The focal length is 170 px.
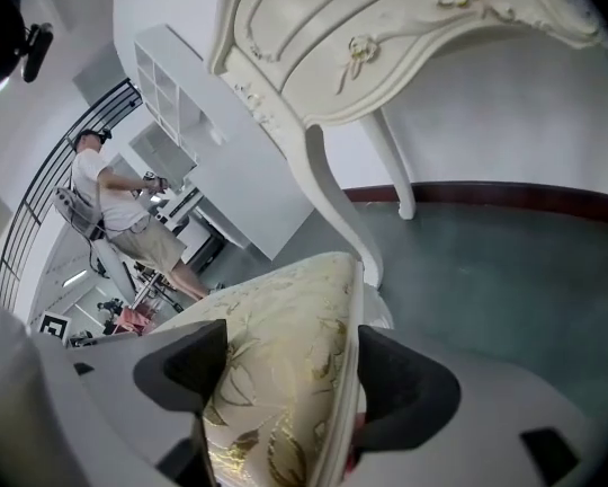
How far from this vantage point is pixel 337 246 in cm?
86.7

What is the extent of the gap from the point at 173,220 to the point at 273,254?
25.49 inches

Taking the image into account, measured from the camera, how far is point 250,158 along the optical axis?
98.2 centimetres

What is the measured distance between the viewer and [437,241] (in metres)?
0.545

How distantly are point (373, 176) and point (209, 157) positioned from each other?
0.908 metres

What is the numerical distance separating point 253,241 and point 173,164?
3069 mm

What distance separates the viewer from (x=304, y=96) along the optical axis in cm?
18.9

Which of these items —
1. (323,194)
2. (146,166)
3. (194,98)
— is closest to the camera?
(323,194)

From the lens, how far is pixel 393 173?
545 millimetres

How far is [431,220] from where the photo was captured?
0.613 meters

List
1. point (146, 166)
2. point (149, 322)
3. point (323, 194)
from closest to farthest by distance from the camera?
point (323, 194) → point (146, 166) → point (149, 322)

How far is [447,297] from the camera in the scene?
417 millimetres

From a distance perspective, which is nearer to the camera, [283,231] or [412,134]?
[412,134]

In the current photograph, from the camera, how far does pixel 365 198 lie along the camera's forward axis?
0.960 m

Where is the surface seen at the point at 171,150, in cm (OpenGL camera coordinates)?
(-253.9, 180.7, -251.3)

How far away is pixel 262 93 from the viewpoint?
22.5 centimetres

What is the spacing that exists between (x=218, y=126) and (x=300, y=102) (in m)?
0.947

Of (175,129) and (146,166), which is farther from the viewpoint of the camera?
(146,166)

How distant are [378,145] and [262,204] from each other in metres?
0.775

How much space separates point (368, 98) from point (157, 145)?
12.938ft

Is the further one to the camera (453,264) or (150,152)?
(150,152)

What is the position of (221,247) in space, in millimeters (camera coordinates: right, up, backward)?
(-1151, -57, -2219)

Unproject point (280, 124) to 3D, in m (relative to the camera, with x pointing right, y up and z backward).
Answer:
(-0.039, 0.211, -0.264)
